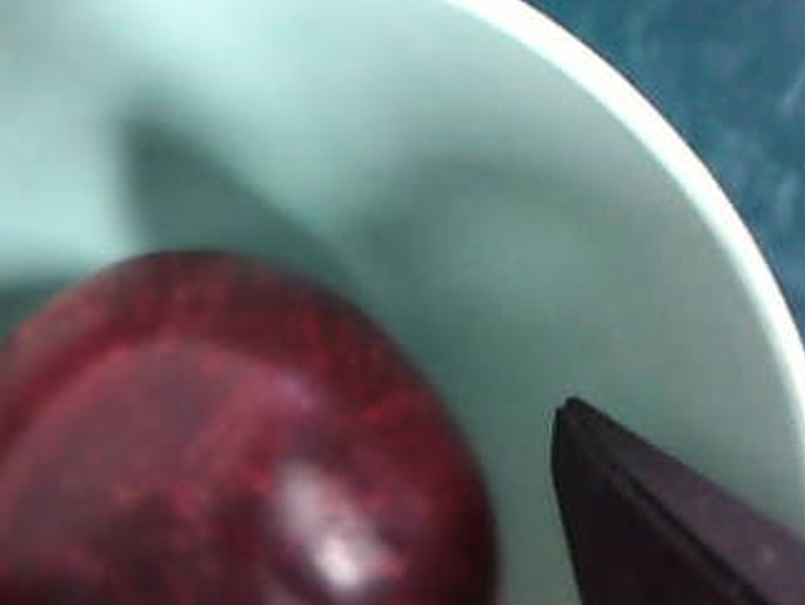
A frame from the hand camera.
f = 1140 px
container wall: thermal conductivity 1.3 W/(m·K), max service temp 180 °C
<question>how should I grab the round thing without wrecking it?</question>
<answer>Close gently on its sides with light force, since it looks smooth and could slip or bruise.</answer>
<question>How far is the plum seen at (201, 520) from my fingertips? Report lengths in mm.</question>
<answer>27 millimetres</answer>
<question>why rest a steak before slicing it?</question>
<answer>Resting helps the meat hold on to more of its juices when you cut it.</answer>
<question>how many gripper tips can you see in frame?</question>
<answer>Just one.</answer>
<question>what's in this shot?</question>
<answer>A shiny, round, dark red fruit that looks like a plum sits in a white bowl on a blue surface, with a dark gripper tip at the lower right.</answer>
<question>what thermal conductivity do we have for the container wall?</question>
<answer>It's listed as 1.3 W/(m·K).</answer>
